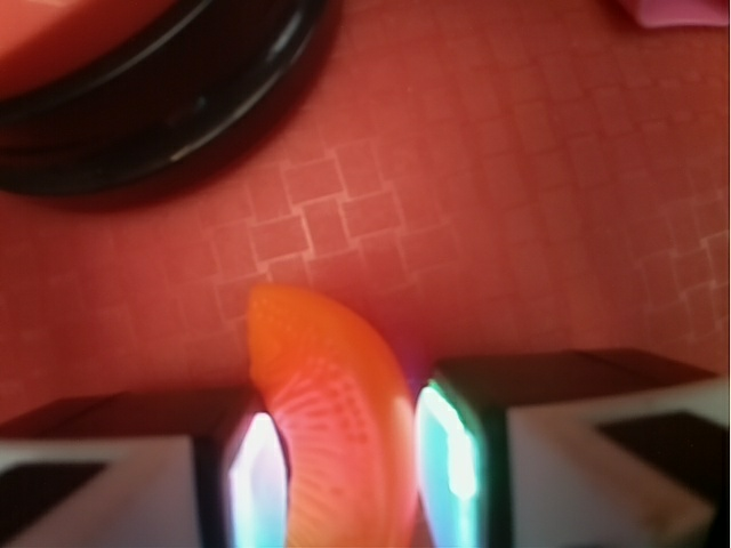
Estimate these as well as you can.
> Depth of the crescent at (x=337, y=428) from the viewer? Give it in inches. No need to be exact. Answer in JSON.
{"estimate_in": 2}
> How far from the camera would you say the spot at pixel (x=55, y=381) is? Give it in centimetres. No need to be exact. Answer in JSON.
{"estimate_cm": 6}
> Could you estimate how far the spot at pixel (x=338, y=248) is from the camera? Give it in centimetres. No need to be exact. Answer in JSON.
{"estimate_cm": 6}
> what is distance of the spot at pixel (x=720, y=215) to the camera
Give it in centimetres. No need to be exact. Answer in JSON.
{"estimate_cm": 6}
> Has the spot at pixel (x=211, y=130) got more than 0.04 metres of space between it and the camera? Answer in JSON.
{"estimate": true}
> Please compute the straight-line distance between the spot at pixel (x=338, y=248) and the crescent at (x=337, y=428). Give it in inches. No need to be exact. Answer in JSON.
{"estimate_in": 1}
